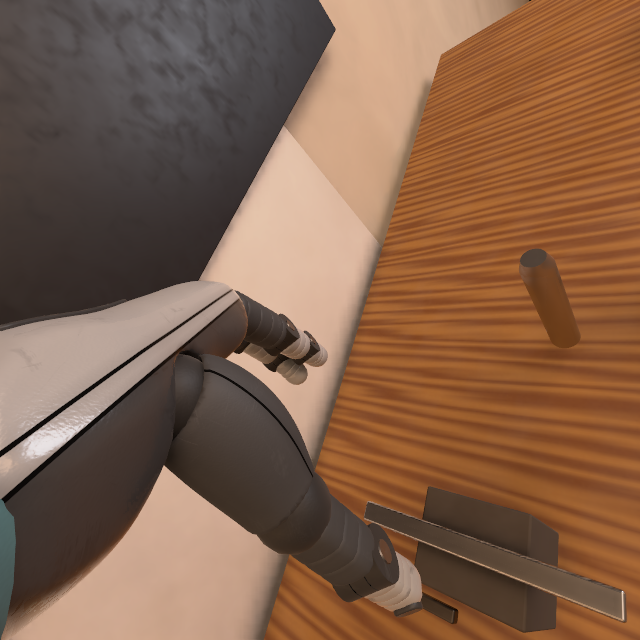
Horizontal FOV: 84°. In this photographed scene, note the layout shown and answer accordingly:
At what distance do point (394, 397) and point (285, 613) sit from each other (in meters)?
0.321

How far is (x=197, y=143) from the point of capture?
453mm

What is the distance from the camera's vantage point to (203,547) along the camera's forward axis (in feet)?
1.430

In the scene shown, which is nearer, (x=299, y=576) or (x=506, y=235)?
(x=299, y=576)

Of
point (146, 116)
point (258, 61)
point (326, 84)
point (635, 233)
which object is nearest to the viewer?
point (146, 116)

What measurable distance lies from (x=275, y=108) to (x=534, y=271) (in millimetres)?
464

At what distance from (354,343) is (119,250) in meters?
0.401

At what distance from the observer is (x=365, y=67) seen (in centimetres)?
82.5

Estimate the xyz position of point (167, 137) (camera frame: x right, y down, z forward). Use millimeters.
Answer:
(-184, -220, 425)

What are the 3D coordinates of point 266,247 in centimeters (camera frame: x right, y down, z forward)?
(-8.2, -11.1, 53.8)

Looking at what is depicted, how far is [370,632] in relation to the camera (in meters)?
0.394

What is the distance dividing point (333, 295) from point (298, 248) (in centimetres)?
11.2

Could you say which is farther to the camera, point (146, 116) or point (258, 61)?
point (258, 61)

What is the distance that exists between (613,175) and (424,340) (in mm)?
346

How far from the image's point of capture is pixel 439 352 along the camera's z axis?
52.3cm

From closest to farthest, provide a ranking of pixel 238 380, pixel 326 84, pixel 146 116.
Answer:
pixel 238 380
pixel 146 116
pixel 326 84

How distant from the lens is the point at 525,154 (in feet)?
2.029

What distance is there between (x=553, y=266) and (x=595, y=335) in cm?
17.4

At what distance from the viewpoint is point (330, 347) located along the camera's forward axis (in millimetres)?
630

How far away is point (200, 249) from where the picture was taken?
447 millimetres

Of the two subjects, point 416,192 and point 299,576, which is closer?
point 299,576

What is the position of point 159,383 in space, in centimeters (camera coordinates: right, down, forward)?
(-3.2, 1.3, 7.0)

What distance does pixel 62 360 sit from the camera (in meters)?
0.060
